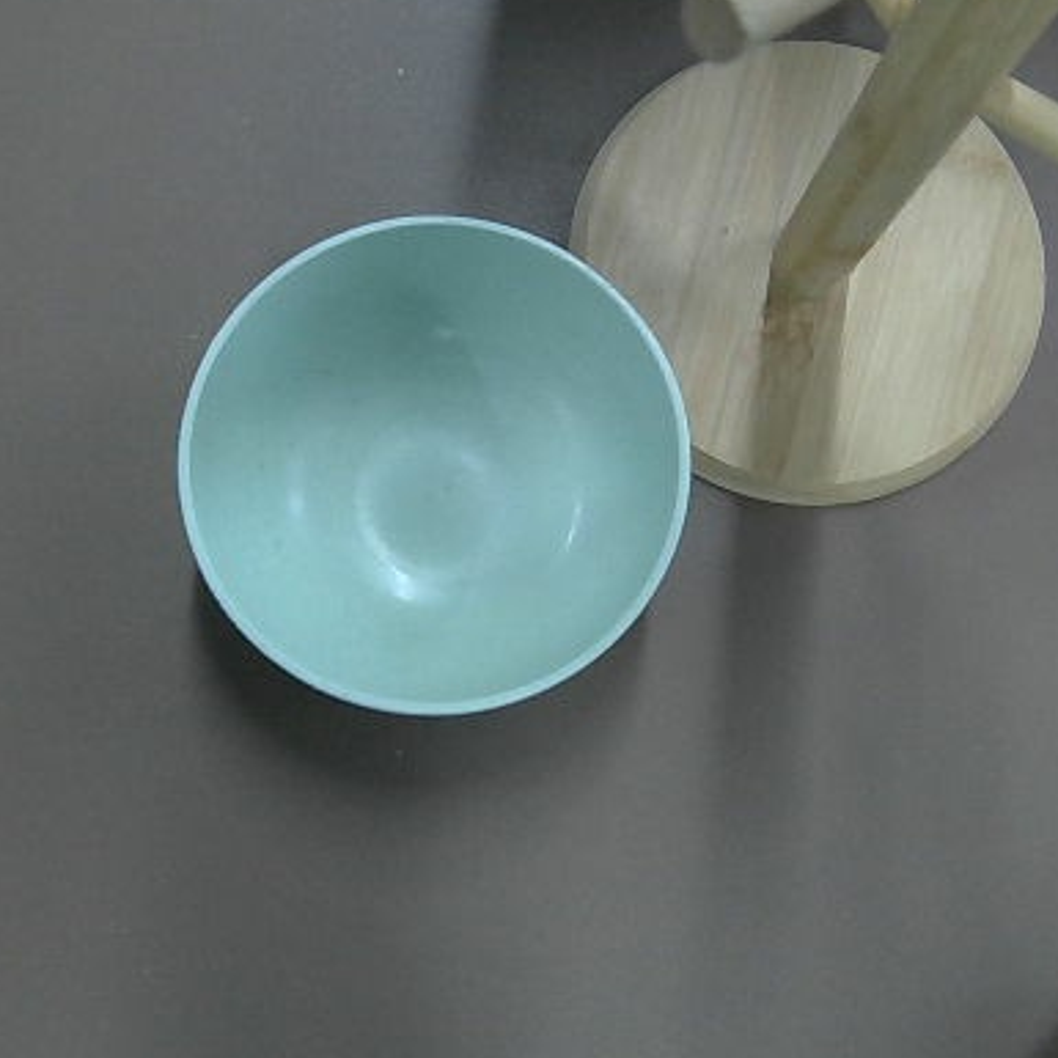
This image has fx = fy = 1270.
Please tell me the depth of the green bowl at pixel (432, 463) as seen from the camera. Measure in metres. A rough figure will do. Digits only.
0.38
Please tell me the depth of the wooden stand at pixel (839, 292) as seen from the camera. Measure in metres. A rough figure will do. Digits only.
0.39
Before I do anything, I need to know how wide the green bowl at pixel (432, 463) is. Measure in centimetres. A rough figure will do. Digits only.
13
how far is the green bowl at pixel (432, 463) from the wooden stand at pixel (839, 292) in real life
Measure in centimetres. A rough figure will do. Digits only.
14
